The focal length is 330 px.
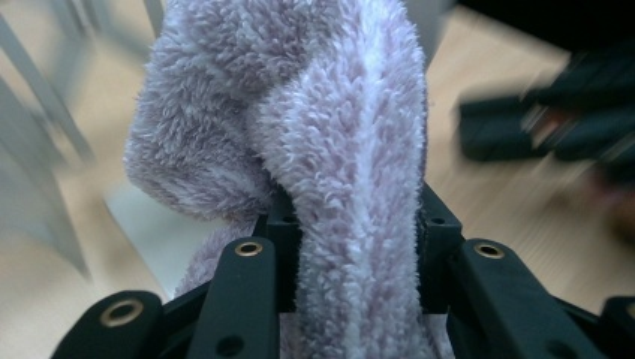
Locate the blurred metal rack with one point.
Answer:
[45, 127]

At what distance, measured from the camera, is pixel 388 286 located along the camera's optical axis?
68 mm

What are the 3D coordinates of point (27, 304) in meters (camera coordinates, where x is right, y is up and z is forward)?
(-0.143, -0.061, 0.159)

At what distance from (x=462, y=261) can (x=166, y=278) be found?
0.16 meters

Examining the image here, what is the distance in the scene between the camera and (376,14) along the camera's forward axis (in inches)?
2.91

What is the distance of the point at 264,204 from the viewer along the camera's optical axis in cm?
11.7

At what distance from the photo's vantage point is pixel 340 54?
3.02 inches

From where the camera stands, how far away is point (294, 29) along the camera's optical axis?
0.08 m

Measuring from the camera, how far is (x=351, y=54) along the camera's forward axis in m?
0.07

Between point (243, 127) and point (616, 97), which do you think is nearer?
point (243, 127)

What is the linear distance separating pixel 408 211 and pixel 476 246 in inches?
0.69

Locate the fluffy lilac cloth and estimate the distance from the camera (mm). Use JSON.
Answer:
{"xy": [330, 135], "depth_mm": 76}

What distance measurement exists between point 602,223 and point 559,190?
3.3cm

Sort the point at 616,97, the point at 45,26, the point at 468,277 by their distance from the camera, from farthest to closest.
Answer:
1. the point at 45,26
2. the point at 616,97
3. the point at 468,277

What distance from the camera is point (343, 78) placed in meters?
0.08

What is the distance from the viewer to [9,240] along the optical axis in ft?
0.59

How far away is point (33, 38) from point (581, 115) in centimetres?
45.0

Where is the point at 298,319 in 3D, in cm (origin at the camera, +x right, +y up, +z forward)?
(-0.5, -3.3, 7.6)
